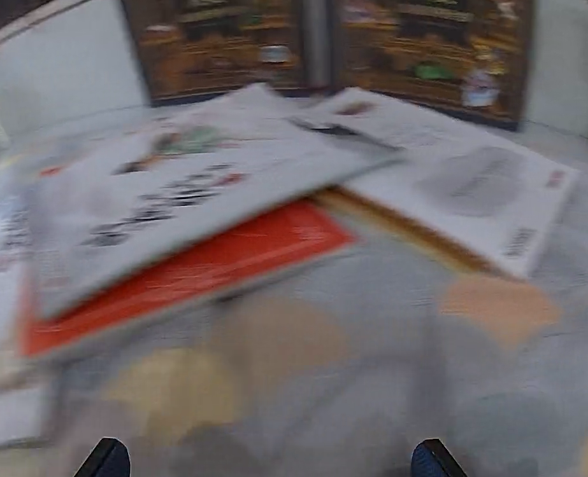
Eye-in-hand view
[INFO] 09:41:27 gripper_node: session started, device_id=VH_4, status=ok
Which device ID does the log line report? The device ID is VH_4
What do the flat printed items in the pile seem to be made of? They seem to be made of paper.
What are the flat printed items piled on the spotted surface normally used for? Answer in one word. Reading
What depth does the camera see the spot at (88, 244) at? Approximately 18.7 cm
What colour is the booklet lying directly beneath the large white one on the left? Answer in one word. Red
